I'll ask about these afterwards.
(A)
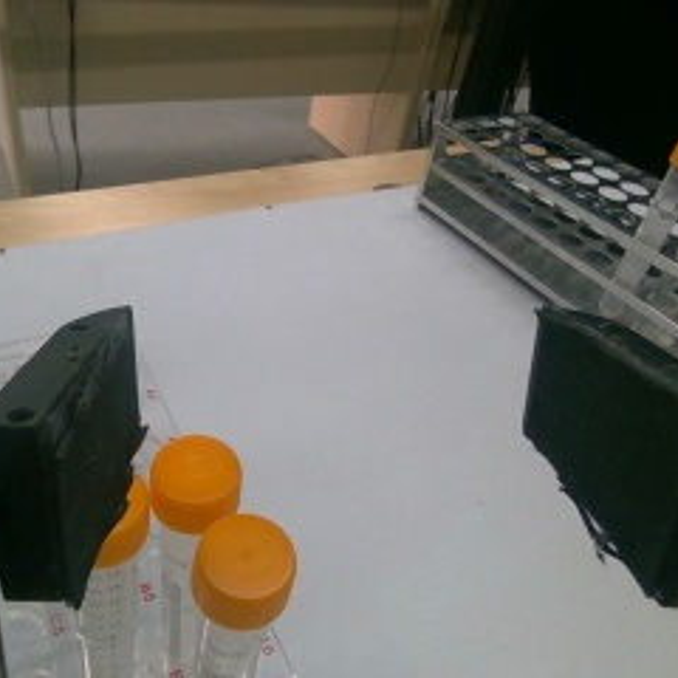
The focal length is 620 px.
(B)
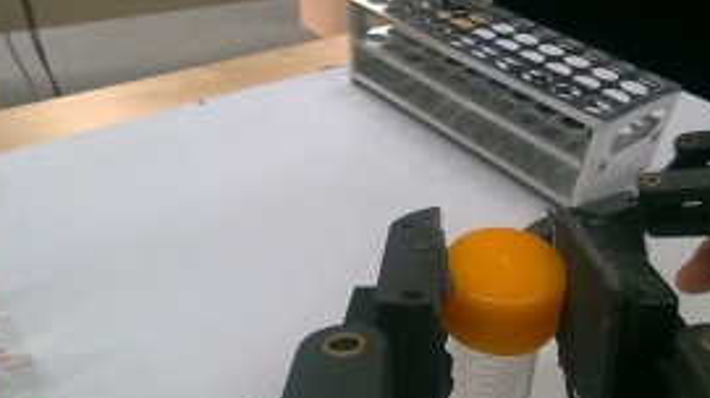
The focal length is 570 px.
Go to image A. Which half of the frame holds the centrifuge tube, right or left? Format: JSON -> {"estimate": "left"}
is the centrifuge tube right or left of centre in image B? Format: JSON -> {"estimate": "right"}
